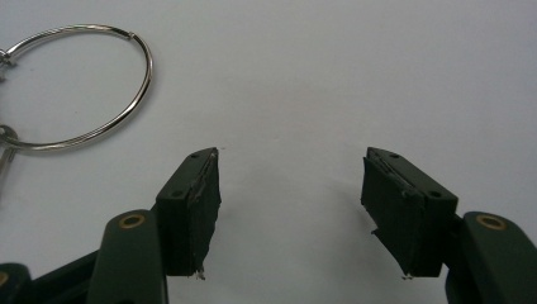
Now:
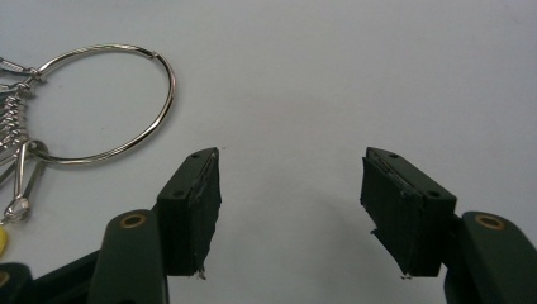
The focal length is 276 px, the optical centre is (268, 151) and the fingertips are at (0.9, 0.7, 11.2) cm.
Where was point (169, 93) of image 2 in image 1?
[146, 75]
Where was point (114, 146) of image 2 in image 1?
[89, 130]
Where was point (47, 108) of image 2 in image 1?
[17, 92]
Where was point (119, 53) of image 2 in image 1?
[94, 34]
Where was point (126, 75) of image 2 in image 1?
[101, 57]
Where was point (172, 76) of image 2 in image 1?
[150, 57]
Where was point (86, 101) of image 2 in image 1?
[59, 85]
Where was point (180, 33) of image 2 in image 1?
[159, 13]
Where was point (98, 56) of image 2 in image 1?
[71, 37]
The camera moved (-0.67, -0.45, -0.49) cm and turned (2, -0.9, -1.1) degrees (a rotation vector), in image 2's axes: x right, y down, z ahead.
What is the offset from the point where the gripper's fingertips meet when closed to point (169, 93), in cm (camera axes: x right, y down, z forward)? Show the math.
In image 1: (146, 75)
Lens distortion: small
Without the rotation = (146, 75) rotated by (-2, 0.9, 1.1) degrees = (154, 84)
Shift in x = 154 - 169 = -15 px
Pixels from centre = 154 - 268 = -114 px
Depth = (focal length * move right - pixels from centre * move ahead) / shift = (276 * (-0.67) - (-114) * (-0.49)) / (-15) = (-184.92 - 55.86) / (-15) = -240.78 / (-15) = 16.1 cm
Right of the camera = (x - centre x) * depth / focal length = (169 - 268) * 16.1 / 276 = -5.8 cm
Down from the camera = (y - centre y) * depth / focal length = (93 - 151) * 16.1 / 276 = -3.4 cm
From the fingertips = (right, down, depth) - fingertips = (-5.8, -3.4, 16.1) - (0.9, 0.7, 11.2) = (-6.7, -4.1, 4.9) cm
Would closing now pinch that exact spot? no
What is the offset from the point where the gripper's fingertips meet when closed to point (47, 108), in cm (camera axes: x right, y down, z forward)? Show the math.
In image 1: (17, 92)
Lens distortion: small
Without the rotation = (17, 92) rotated by (-2, 0.9, 1.1) degrees = (28, 98)
Shift in x = 28 - 47 = -19 px
Pixels from centre = 28 - 268 = -240 px
Depth = (focal length * move right - pixels from centre * move ahead) / shift = (276 * (-0.67) - (-240) * (-0.49)) / (-19) = (-184.92 - 117.6) / (-19) = -302.52 / (-19) = 15.9 cm
Right of the camera = (x - centre x) * depth / focal length = (47 - 268) * 15.9 / 276 = -12.7 cm
Down from the camera = (y - centre y) * depth / focal length = (108 - 151) * 15.9 / 276 = -2.5 cm
From the fingertips = (right, down, depth) - fingertips = (-12.7, -2.5, 15.9) - (0.9, 0.7, 11.2) = (-13.6, -3.2, 4.7) cm
Would closing now pinch that exact spot? no
